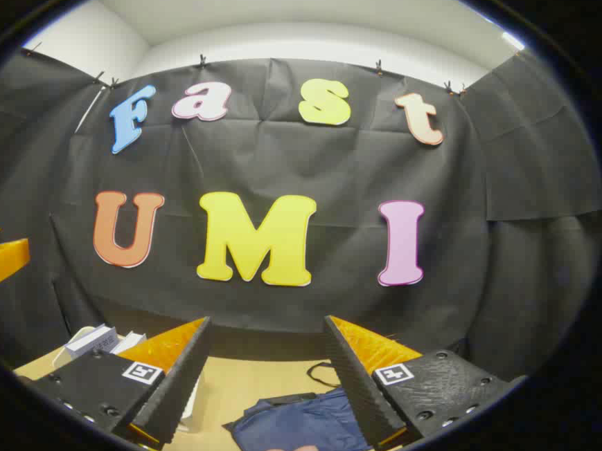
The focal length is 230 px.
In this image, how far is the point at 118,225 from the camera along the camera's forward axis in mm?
618

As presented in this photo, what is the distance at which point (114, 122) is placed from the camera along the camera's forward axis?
652 millimetres

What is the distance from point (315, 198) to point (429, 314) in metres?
0.632

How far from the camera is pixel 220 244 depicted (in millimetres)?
663

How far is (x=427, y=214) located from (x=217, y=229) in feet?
2.309

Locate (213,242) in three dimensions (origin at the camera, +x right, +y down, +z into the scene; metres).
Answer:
(-0.268, 0.057, 0.663)

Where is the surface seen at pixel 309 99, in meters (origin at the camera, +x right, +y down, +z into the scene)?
(0.050, -0.534, 0.734)

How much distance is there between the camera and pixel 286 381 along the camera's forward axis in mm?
564

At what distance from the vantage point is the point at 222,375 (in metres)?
0.553

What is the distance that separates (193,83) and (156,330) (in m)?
1.151

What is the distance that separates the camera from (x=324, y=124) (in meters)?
0.727

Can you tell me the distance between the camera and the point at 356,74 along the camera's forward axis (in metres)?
0.759

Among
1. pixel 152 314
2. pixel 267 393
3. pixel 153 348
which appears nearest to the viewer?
pixel 153 348

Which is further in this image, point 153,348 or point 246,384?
point 246,384

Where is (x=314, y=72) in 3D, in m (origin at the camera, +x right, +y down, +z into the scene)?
(0.089, -0.720, 0.753)

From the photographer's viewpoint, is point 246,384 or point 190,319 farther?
point 190,319

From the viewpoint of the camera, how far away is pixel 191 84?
0.733 meters

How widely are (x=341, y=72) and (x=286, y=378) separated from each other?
4.343 ft

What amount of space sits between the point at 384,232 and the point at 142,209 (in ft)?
2.680

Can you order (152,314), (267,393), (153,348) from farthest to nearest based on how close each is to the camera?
(152,314), (267,393), (153,348)

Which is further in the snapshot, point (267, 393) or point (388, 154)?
point (388, 154)

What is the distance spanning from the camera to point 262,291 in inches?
25.57

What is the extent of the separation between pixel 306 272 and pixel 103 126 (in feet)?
3.591
